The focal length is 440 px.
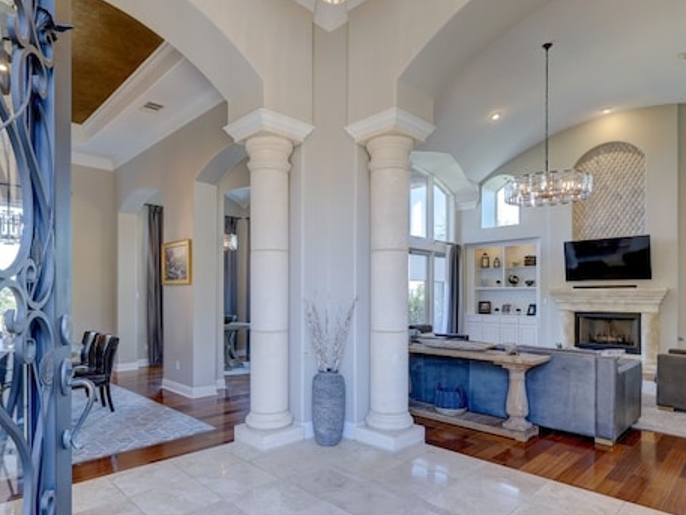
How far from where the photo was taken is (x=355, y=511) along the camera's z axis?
2.56 meters

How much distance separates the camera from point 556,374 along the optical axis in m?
4.14

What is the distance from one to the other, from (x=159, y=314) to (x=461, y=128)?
6.43 meters

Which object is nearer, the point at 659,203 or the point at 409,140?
the point at 409,140

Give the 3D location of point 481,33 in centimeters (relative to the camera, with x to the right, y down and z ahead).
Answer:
(109, -176, 374)

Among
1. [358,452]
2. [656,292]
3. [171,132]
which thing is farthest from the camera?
[656,292]

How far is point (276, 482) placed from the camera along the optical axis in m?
2.95

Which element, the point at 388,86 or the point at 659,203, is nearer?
the point at 388,86

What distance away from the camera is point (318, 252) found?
414 cm

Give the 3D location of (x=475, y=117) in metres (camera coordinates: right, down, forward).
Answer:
(2.24, -2.35, 7.88)

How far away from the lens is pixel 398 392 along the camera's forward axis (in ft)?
12.6

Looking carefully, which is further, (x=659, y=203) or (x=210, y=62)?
(x=659, y=203)

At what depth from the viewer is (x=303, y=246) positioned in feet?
13.4

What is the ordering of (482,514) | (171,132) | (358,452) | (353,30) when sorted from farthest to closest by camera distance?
(171,132) > (353,30) > (358,452) > (482,514)

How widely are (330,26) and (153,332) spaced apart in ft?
19.7

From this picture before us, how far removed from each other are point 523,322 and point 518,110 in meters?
4.45

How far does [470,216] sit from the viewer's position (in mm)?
10793

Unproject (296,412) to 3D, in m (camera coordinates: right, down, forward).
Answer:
(-0.44, 1.45, 3.99)

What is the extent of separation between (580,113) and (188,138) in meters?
7.16

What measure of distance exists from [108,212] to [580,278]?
894 centimetres

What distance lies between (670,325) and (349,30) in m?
7.68

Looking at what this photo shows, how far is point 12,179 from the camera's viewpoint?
3.19 feet

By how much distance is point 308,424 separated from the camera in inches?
155
